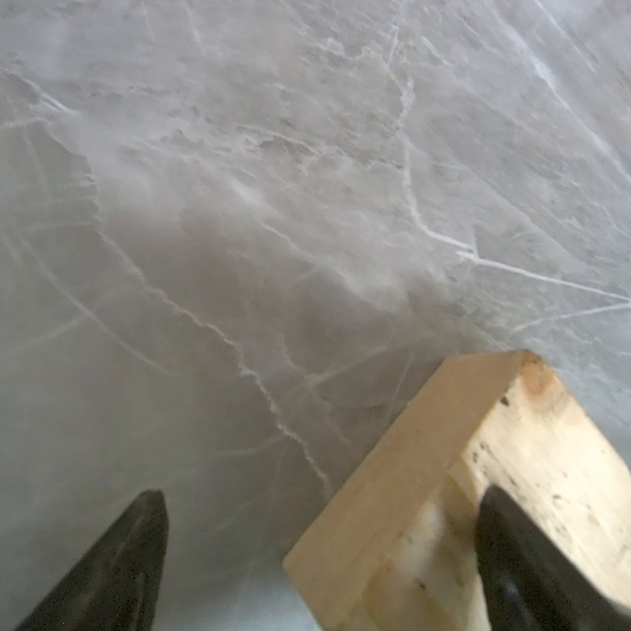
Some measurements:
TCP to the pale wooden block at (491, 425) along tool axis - 0.015m
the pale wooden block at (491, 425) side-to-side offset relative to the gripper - 0.041m to the right
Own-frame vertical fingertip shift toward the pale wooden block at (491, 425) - Up
